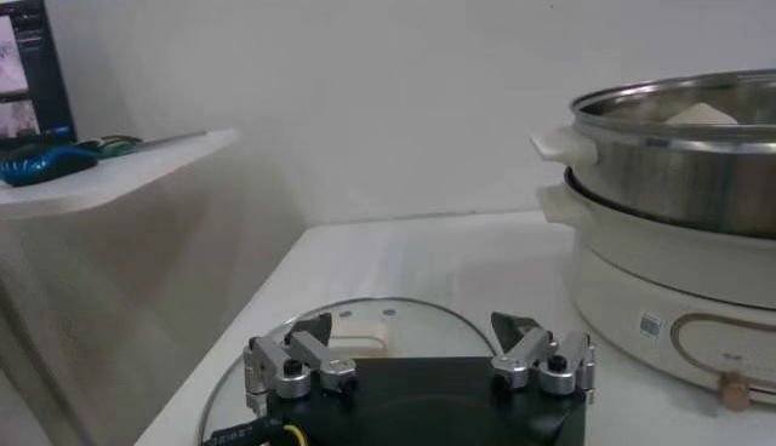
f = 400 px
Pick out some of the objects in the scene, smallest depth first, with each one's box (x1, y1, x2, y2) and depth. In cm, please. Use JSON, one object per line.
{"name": "white electric cooker", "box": [540, 184, 776, 410], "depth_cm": 30.1}
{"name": "stainless steel steamer pot", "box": [532, 70, 776, 239], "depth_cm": 30.9}
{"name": "white food piece", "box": [666, 103, 738, 125], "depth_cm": 41.1}
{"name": "blue computer mouse", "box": [0, 144, 98, 187], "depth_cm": 42.2}
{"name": "black monitor", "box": [0, 0, 76, 150], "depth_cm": 64.9}

